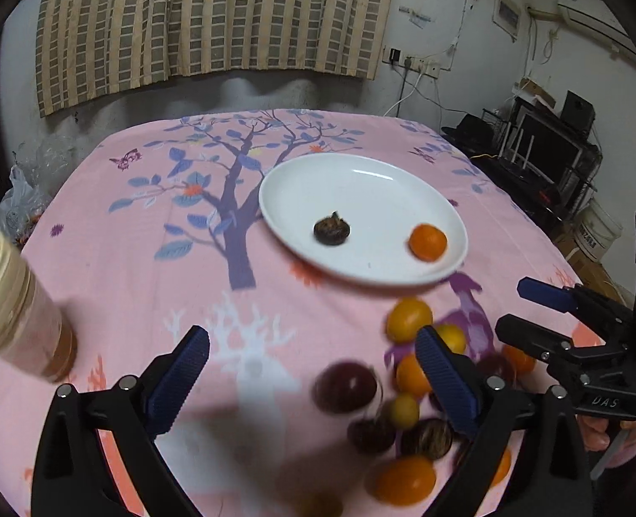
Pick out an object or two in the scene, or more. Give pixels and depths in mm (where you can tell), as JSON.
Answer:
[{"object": "white plate", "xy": [357, 183], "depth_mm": 368}, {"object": "pink printed tablecloth", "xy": [137, 250], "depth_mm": 229}, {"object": "lidded jar", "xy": [24, 313]}, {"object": "dark wrinkled fruit", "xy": [332, 230], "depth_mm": 262}]

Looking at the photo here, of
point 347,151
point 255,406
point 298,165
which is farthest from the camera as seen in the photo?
point 347,151

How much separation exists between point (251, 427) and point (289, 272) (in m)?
0.14

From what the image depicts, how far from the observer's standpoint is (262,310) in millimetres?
213

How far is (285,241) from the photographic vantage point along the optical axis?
226 millimetres

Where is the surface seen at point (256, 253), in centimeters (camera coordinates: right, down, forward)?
(-6.0, -0.5, 25.1)

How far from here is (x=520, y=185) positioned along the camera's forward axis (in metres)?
0.80

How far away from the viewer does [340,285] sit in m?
0.24

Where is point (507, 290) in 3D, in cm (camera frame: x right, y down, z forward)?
(24.6, 4.2, 26.9)

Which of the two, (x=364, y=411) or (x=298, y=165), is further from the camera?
(x=298, y=165)

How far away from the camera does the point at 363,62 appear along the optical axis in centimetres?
78.1

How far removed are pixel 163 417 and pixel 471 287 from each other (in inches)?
12.09

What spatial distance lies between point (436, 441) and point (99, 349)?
0.889ft

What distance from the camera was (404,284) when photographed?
0.21 meters

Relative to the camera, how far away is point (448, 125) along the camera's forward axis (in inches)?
46.08

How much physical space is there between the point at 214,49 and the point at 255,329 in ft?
2.96

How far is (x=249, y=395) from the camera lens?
6.38 inches
